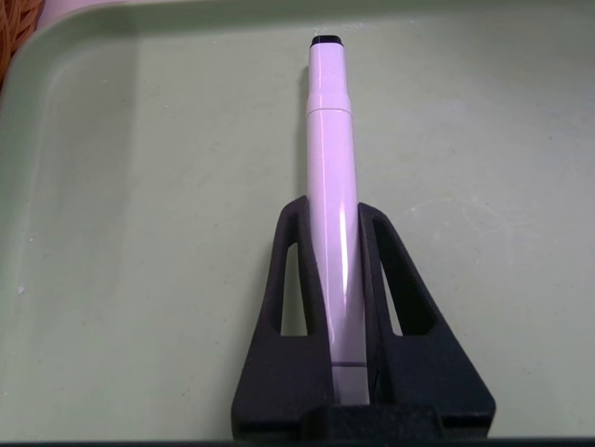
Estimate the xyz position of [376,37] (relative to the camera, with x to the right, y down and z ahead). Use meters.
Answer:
(0.034, -0.078, 0.168)

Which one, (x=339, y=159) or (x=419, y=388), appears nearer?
(x=419, y=388)

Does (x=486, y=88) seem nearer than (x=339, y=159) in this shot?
No

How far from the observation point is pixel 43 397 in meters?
0.11

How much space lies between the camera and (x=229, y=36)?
16.8 centimetres

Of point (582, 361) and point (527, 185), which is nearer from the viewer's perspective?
point (582, 361)

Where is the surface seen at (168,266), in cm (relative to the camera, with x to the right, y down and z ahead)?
(-4.1, 1.4, 12.8)

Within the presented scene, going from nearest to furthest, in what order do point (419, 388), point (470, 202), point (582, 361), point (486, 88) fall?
point (419, 388) → point (582, 361) → point (470, 202) → point (486, 88)

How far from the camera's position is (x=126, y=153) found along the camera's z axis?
0.14 meters

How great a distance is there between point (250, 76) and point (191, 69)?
0.02 metres

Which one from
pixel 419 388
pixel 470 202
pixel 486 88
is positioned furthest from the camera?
pixel 486 88

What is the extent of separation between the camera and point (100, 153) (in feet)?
0.48

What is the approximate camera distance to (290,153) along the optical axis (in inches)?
5.70

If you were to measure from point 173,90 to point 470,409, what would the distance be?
0.476 feet

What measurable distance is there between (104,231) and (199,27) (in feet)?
0.31

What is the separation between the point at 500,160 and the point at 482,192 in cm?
1.6

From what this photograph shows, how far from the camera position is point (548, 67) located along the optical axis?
0.528ft

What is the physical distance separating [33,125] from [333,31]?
0.12m

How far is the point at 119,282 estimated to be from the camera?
0.413ft

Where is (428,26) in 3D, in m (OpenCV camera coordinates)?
(0.057, -0.085, 0.171)

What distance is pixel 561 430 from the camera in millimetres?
108

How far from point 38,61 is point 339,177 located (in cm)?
12.3

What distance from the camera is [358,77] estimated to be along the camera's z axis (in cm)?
16.0
